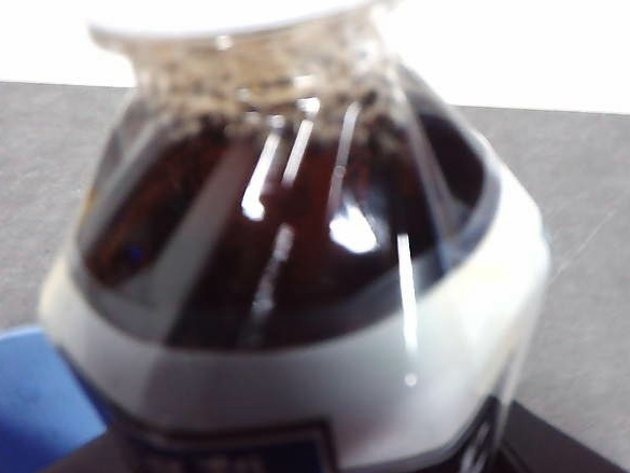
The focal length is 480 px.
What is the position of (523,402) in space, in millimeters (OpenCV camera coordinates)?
(123, 98, 284)

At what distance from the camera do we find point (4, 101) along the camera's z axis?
58.3 cm

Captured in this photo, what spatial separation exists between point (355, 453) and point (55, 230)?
332 mm

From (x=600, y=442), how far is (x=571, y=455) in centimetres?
24.2

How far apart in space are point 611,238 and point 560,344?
0.135 meters

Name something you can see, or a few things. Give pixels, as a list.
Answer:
- bottle [301, 253]

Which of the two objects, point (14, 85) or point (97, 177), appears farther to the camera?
point (14, 85)

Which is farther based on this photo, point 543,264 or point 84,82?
point 84,82

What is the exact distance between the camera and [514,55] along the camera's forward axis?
54.1 centimetres

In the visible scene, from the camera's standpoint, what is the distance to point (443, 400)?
0.317ft

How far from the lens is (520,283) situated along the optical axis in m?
0.381

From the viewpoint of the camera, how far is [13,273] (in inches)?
14.55

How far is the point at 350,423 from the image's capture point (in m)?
0.225

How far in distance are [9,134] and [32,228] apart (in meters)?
0.180

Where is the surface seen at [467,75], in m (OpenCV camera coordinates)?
(0.177, -0.186, 0.561)

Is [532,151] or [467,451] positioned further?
[532,151]

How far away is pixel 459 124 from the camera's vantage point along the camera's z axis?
1.835ft

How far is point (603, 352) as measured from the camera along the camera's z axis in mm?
311
